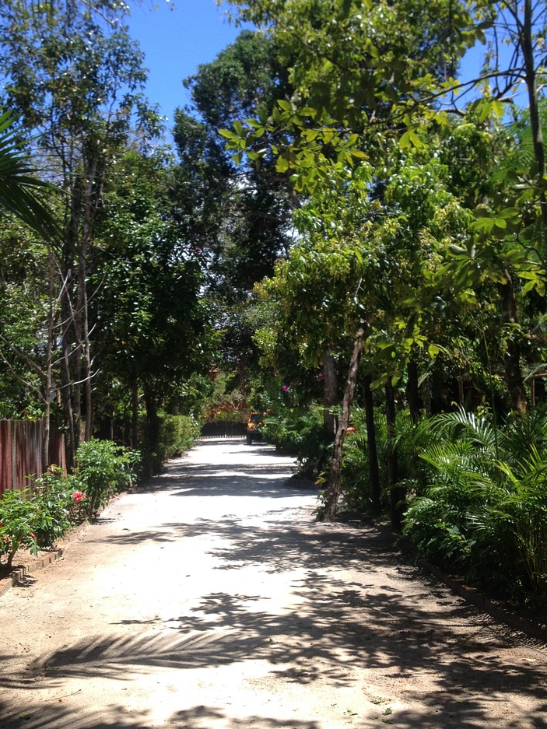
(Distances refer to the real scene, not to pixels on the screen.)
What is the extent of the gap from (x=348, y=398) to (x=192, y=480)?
11868 millimetres

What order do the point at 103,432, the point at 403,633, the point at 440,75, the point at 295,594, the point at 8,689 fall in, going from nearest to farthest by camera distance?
the point at 8,689, the point at 403,633, the point at 295,594, the point at 440,75, the point at 103,432

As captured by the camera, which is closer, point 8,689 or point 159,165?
point 8,689

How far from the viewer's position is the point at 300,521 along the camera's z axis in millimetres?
15687

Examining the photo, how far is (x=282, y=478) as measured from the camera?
2699 cm

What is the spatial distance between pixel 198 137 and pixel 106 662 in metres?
21.8

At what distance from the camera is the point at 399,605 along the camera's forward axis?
27.9 ft

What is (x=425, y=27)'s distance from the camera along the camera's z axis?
13053 mm

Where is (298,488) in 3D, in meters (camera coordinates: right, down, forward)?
(0.64, 3.23, 23.15)

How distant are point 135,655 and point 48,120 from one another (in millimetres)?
11233

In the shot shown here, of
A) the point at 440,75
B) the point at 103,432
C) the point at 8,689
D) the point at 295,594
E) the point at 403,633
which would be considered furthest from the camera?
the point at 103,432

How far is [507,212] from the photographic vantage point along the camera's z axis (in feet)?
19.7

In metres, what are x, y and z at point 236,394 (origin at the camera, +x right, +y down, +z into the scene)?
(-3.12, 2.50, 75.25)

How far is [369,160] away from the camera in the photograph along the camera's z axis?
983 cm

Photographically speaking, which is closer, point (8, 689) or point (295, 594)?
point (8, 689)

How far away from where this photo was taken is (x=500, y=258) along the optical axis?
23.3 ft

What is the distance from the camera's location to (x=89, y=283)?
18.5 m

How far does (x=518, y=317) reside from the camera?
42.7ft

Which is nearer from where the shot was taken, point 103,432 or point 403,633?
point 403,633

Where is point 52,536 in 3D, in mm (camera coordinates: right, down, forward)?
(-2929, 2279, 11689)

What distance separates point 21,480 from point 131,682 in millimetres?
8102

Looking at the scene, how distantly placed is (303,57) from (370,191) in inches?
234

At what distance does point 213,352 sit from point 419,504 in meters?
17.0
